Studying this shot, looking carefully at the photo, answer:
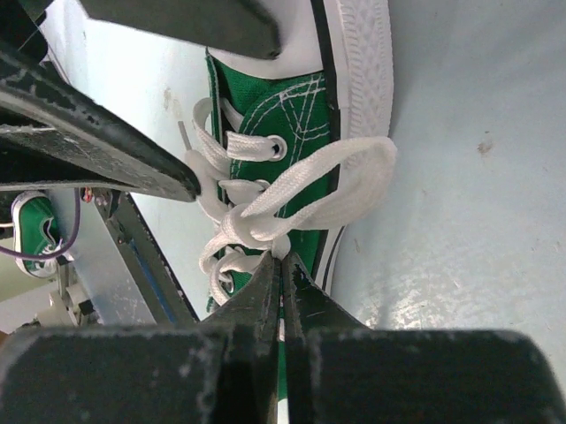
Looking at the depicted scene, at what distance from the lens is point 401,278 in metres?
0.17

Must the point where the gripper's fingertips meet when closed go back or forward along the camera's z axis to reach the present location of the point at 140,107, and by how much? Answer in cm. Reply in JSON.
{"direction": "forward", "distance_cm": 16.8}

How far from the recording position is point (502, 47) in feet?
0.38

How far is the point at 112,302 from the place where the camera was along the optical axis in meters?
0.65

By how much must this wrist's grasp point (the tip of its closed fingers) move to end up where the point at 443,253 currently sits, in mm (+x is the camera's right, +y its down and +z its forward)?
(66, -1, 4)

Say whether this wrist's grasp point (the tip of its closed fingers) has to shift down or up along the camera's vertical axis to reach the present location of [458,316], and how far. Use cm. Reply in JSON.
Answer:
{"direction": "down", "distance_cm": 2.6}

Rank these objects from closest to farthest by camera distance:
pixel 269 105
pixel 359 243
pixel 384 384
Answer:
pixel 384 384 → pixel 269 105 → pixel 359 243

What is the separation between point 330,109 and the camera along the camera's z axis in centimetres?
13.0

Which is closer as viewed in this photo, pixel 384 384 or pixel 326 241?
pixel 384 384

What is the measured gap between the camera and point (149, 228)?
0.40 meters

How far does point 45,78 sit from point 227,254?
9.5 centimetres

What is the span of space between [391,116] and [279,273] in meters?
0.08

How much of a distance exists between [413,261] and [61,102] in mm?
142

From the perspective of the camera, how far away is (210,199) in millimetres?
152

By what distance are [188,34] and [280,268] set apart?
8.4 centimetres

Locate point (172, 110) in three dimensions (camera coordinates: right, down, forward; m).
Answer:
(-0.081, -0.074, 0.279)

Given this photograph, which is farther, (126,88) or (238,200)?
(126,88)

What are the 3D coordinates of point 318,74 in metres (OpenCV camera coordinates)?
(0.012, -0.045, 0.125)

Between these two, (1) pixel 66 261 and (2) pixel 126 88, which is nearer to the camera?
(2) pixel 126 88

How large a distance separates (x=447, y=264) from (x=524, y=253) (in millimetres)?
30

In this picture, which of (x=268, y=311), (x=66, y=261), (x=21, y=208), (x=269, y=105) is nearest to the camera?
(x=268, y=311)

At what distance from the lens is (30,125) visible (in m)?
0.09

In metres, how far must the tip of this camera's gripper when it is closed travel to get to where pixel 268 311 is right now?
0.06

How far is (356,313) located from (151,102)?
22.3 centimetres

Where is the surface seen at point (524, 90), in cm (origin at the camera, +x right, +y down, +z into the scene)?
(7.3, -3.7, 11.4)

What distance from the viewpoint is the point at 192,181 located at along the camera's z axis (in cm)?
10.1

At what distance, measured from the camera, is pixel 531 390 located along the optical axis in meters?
0.03
